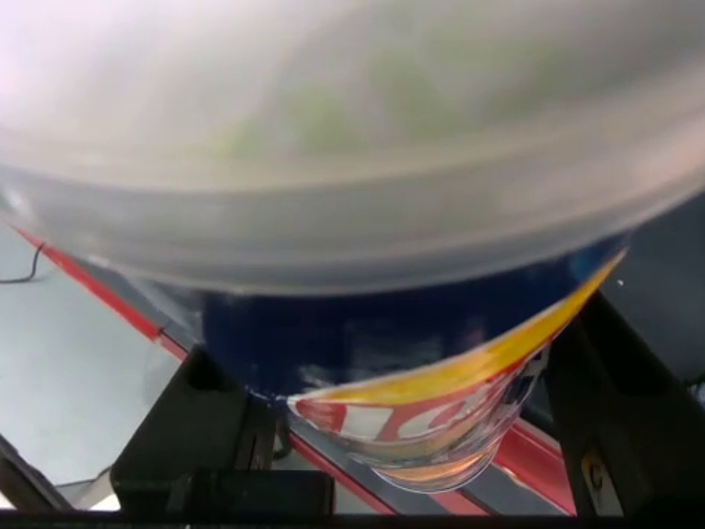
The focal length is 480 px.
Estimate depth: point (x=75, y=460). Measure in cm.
about 117.6 cm
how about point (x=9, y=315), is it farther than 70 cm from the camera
yes
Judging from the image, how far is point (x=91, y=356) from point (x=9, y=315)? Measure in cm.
about 28.5 cm
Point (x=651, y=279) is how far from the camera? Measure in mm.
about 297 mm
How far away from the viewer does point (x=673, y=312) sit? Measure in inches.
about 11.3 in
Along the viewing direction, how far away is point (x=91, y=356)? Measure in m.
about 1.263 m
